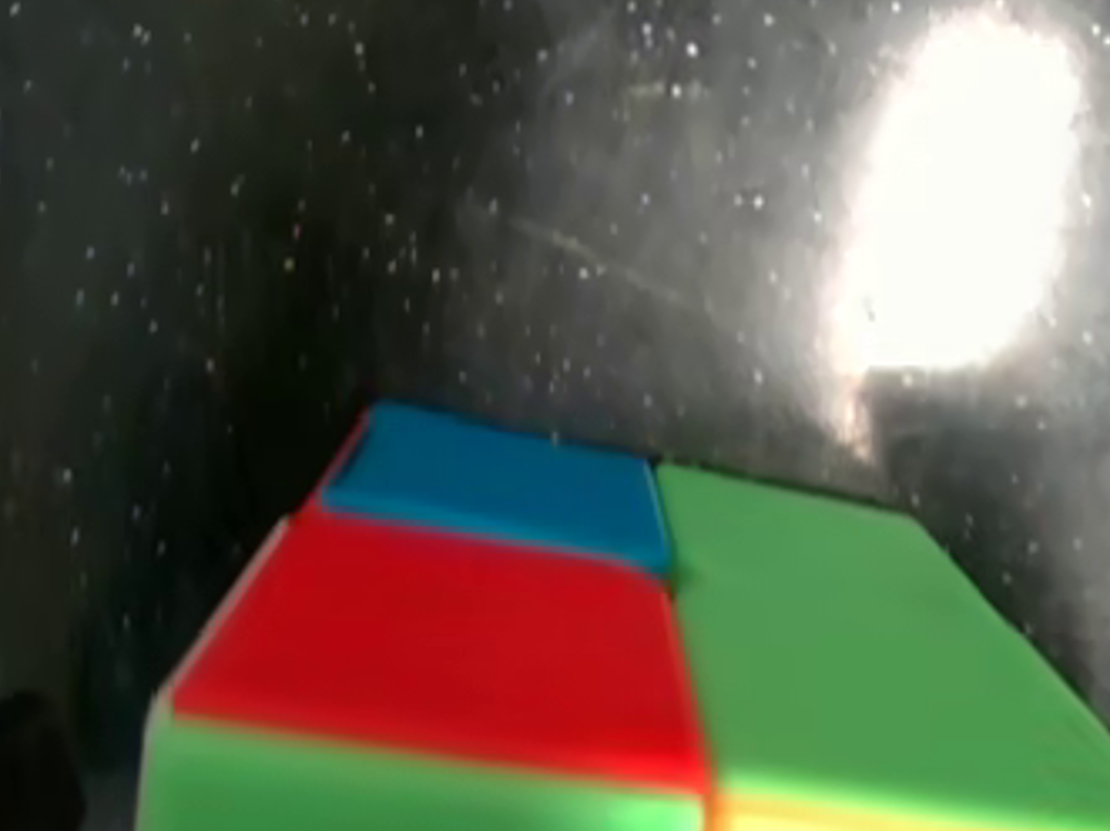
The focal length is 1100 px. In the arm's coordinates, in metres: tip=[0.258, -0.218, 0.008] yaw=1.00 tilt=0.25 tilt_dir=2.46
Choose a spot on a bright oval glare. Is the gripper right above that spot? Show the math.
Bright oval glare: pixel (967, 175)
Going straight down, the gripper lands at: (600, 701)
Offset right in the image: about 0.030 m
Offset up in the image: about 0.049 m
Image right, in the arm's axes = (cos(yaw), sin(yaw)) = (cos(1.00), sin(1.00)) = (0.540, 0.841)
Image up, in the arm's axes = (-sin(yaw), cos(yaw)) = (-0.841, 0.540)
Move = offset right * image right + offset up * image up = 0.030 * (0.540, 0.841) + 0.049 * (-0.841, 0.540) = (-0.025, 0.052) m
Target = tip + move = (0.258, -0.218) + (-0.025, 0.052) = (0.233, -0.166) m
Length of the move = sqrt((-0.025)^2 + 0.052^2) = 0.058 m
Lined up (within 0.02 m)? 0.058 >= 0.02, so no
